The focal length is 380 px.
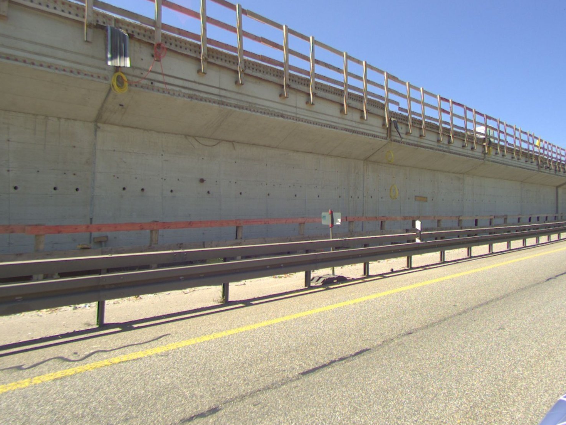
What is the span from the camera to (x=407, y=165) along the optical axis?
1769cm

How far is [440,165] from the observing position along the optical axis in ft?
63.3

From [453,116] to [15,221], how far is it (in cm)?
1759

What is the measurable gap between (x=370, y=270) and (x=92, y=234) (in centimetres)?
641

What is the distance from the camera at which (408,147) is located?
15932mm

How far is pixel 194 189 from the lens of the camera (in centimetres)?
1023

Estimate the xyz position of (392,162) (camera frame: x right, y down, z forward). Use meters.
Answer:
(4.75, -2.11, 16.82)

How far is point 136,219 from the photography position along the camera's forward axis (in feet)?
29.9

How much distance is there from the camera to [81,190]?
8.26 m

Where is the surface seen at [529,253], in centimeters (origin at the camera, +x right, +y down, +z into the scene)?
(859, 137, 1383)

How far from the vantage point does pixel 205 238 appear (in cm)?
1043

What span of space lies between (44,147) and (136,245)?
9.39 ft

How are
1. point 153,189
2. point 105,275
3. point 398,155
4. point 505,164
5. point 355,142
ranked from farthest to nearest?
point 505,164, point 398,155, point 355,142, point 153,189, point 105,275

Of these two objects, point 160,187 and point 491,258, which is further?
point 491,258

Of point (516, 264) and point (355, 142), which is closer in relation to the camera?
point (516, 264)

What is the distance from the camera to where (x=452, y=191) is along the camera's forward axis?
2079 centimetres

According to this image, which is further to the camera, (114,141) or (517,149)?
(517,149)

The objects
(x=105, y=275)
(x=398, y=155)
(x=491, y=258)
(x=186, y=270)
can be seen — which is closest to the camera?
(x=105, y=275)

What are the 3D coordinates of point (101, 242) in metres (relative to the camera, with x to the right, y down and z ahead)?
(-4.15, 0.66, 8.53)

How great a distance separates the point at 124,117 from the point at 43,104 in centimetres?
163

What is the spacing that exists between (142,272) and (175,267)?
71cm

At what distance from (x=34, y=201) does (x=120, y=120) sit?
2514mm

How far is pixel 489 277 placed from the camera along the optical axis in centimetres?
884
